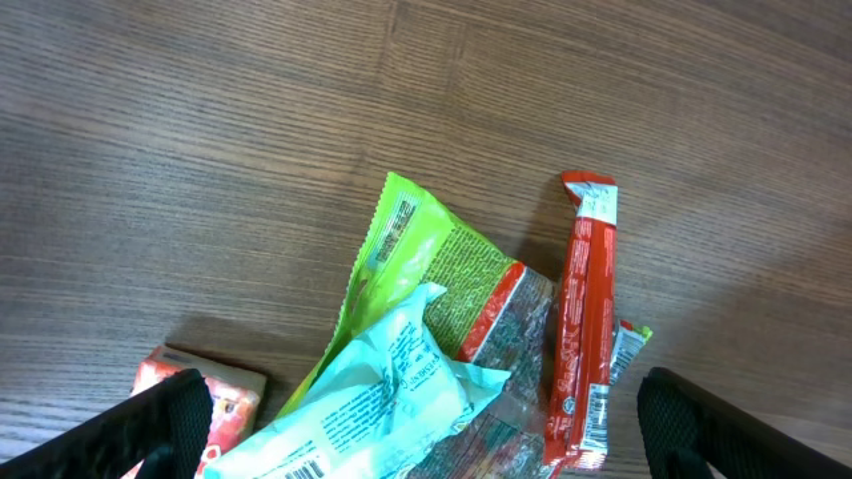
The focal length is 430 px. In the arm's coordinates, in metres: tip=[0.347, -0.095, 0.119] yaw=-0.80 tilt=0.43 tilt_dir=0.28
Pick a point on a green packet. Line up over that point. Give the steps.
Green packet: at (421, 246)
Spot straight below the gripper: (373, 290)
Offset right in the picture ≈ 0.023 m
Offset up in the picture ≈ 0.022 m
Picture right, in the arm's axes = (cos(yaw), sin(yaw)) = (cos(-0.80), sin(-0.80)) = (0.697, -0.717)
Picture up, in the arm's axes = (-sin(yaw), cos(yaw)) = (0.717, 0.697)
Move = offset right × picture right + offset up × picture up = 0.023 × (0.697, -0.717) + 0.022 × (0.717, 0.697) = (0.032, -0.001) m
New position = tip + move = (0.347, -0.095) + (0.032, -0.001) = (0.379, -0.096) m
Distance to move = √(0.032² + (-0.001)²) = 0.032 m
Lined up already (within 0.02 m)? 0.032 ≥ 0.02, so no
